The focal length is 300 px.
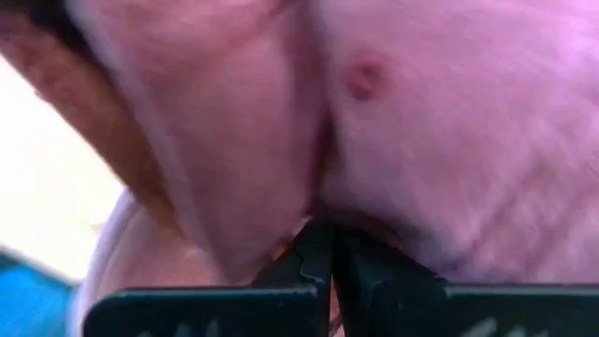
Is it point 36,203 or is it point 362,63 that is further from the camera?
point 36,203

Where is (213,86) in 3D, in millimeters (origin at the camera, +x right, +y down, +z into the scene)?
(-23, -21, 75)

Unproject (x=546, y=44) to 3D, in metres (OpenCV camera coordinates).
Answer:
(0.052, -0.027, 0.065)

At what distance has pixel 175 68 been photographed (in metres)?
0.07

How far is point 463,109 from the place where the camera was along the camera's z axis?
0.07m

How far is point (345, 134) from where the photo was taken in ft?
0.26

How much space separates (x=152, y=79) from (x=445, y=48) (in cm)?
6.7

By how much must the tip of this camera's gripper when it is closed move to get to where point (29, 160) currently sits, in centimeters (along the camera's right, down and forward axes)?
(-16.9, -2.4, 6.4)

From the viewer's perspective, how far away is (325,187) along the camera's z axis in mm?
93

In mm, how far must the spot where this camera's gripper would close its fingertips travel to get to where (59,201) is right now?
184

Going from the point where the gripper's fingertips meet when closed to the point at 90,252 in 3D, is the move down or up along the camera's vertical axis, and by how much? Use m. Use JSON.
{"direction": "down", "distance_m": 0.041}

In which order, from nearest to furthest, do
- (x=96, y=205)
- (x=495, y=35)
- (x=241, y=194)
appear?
(x=495, y=35), (x=241, y=194), (x=96, y=205)

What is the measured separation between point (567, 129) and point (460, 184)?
0.99 inches

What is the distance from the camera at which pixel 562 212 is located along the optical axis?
70 mm

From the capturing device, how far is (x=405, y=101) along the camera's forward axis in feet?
0.23

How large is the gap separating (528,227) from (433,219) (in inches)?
0.84

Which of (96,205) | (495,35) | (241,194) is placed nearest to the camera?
(495,35)

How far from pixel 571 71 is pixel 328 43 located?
53 mm

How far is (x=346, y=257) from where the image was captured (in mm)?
79

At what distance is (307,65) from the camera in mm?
79

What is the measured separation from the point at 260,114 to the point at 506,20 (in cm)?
6.0

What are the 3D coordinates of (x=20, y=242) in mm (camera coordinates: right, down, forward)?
(-226, 58, 238)

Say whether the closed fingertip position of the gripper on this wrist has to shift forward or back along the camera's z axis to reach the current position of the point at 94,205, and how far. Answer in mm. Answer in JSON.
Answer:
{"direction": "forward", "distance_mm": 72}

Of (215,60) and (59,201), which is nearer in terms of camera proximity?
(215,60)

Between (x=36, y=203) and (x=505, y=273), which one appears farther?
(x=36, y=203)

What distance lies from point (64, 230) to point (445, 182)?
0.25 metres

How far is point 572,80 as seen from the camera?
0.215 ft
